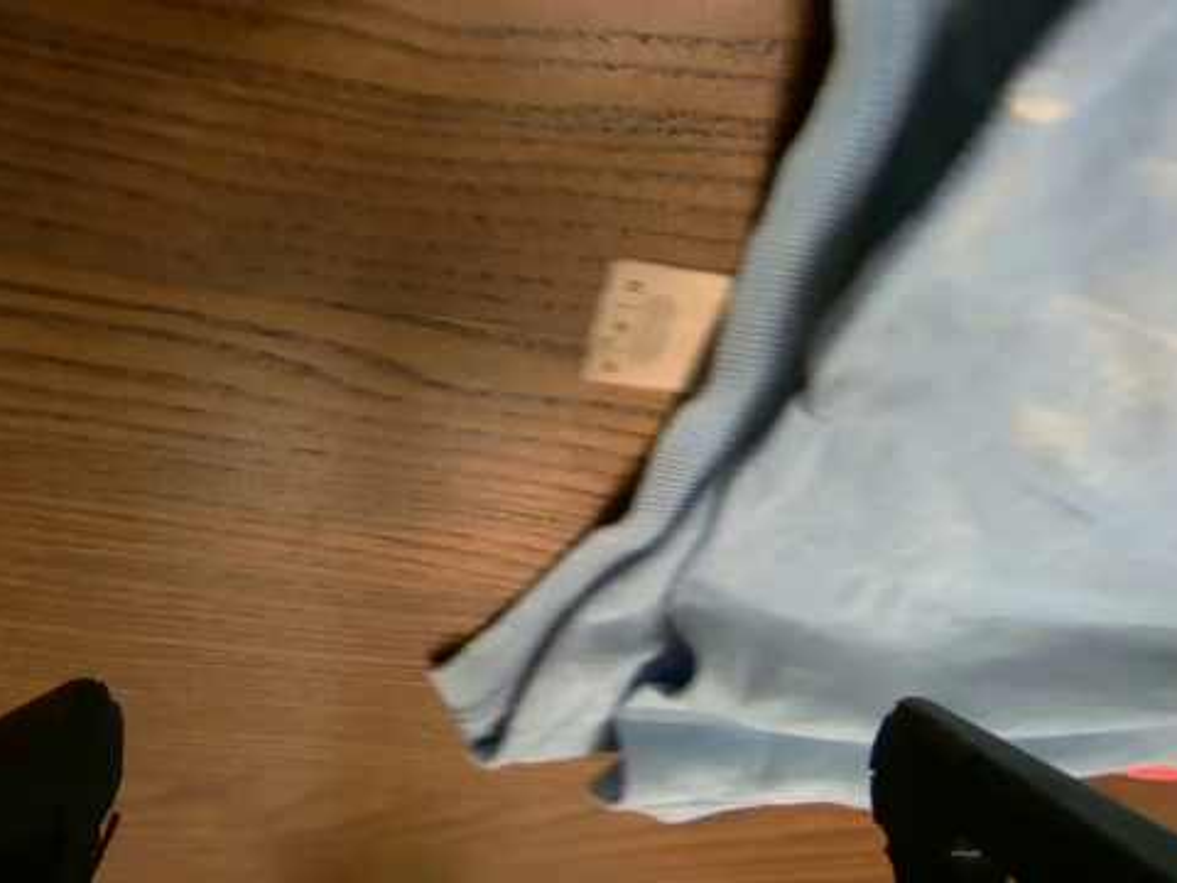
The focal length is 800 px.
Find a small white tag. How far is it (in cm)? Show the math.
Pixel: (660, 302)
Edges: (643, 386), (669, 266)
Apparent span = sqrt((669 - 643)**2 + (386 - 266)**2) = 123 px
Actual span ~ 2.6 cm
Depth = focal length * actual span / apparent span = 800 * 2.6 / 123 = 16.9 cm
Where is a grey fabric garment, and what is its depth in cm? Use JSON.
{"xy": [967, 526], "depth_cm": 19.7}
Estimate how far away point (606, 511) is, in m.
0.185
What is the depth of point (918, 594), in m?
0.211
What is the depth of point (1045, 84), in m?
0.135
